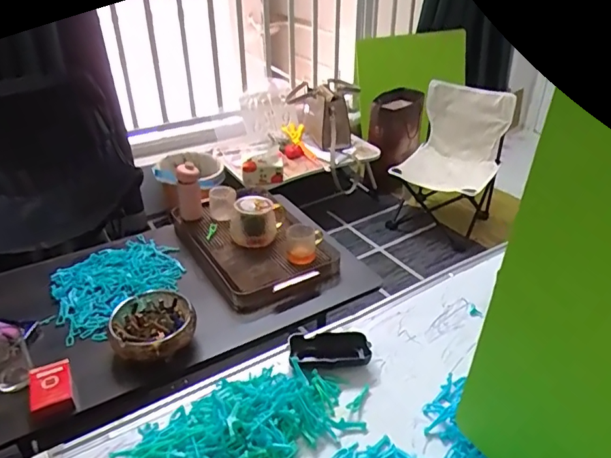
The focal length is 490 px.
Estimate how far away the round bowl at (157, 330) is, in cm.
85.0
